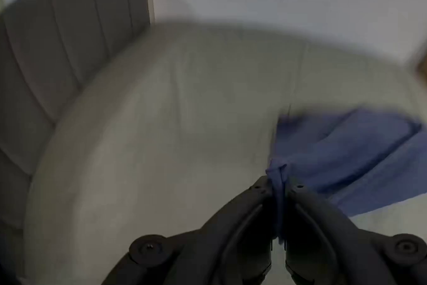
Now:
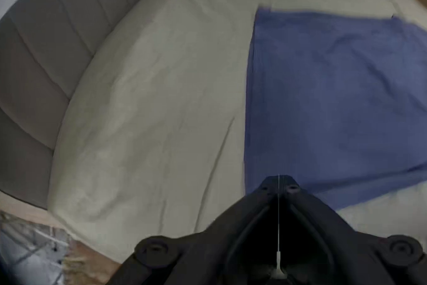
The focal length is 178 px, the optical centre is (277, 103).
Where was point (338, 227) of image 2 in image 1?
on the gripper
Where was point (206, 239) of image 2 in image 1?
on the gripper
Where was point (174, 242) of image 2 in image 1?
on the gripper
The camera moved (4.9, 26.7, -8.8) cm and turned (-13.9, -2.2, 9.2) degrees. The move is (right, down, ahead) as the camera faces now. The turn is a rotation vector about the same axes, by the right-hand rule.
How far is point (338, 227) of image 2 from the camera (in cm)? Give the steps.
Match in image 1: it moves with the camera, so can't triangulate
Estimated depth ≈ 5.8 cm
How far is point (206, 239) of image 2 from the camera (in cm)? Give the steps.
Match in image 1: it moves with the camera, so can't triangulate
Estimated depth ≈ 5.1 cm
